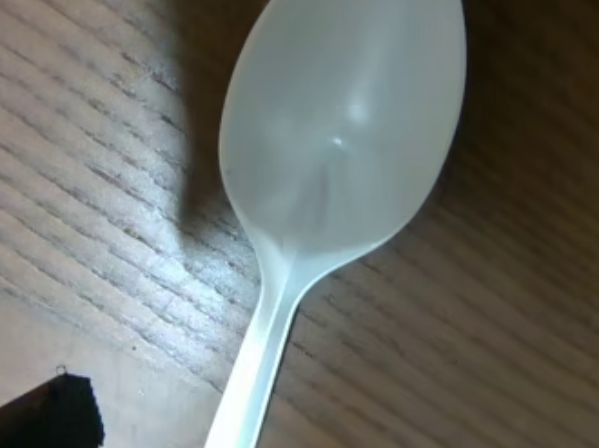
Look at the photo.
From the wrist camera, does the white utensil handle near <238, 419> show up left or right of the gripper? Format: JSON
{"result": "left"}
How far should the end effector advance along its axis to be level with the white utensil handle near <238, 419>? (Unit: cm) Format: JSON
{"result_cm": 3.2}
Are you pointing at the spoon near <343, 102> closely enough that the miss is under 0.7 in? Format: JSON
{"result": false}
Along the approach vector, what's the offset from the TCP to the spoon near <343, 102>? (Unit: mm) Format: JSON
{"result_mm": 29}
